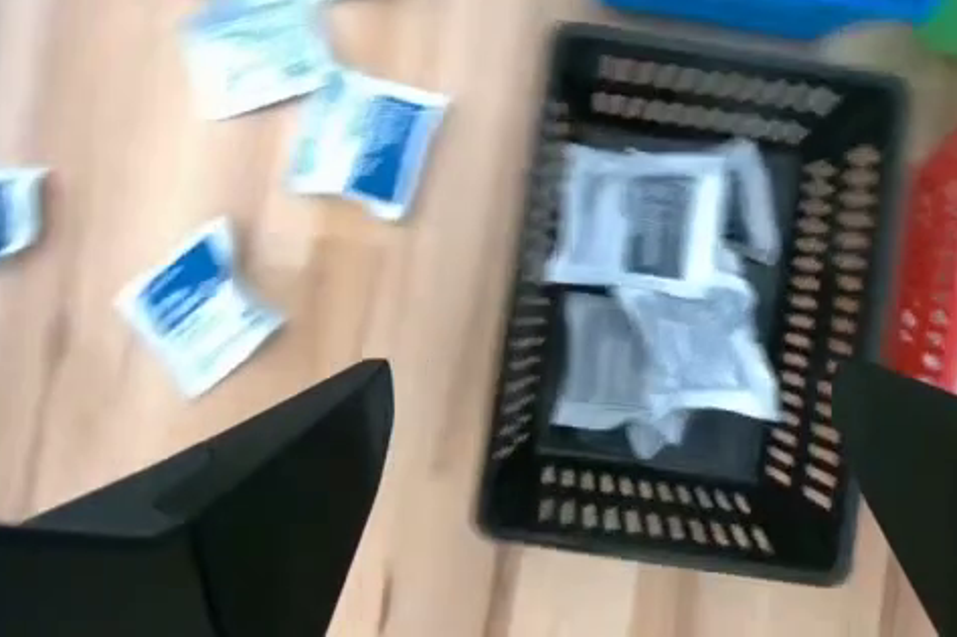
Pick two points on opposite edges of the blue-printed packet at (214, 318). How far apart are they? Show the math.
Physical size ≈ 4.6 cm
Endpoints: (170, 261), (245, 359)
Size in pixels = √((245 − 170)² + (359 − 261)²) = 123 px
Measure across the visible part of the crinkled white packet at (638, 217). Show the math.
Physical size ≈ 4.8 cm
Endpoints: (631, 286), (645, 154)
Size in pixels = √((645 − 631)² + (286 − 154)²) = 133 px
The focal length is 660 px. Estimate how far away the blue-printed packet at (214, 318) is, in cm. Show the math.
Distance = focal length × physical size / size in pixels = 660 × 4.6 / 123 = 24.7 cm
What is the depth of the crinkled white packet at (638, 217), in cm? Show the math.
Distance = focal length × physical size / size in pixels = 660 × 4.8 / 133 = 23.8 cm
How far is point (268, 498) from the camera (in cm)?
7.0
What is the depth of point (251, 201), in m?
0.245
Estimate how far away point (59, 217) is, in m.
0.244
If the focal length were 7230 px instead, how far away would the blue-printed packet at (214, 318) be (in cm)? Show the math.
Distance = focal length × physical size / size in pixels = 7230 × 4.6 / 123 = 270.4 cm
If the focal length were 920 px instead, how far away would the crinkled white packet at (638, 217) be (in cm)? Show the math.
Distance = focal length × physical size / size in pixels = 920 × 4.8 / 133 = 33.2 cm
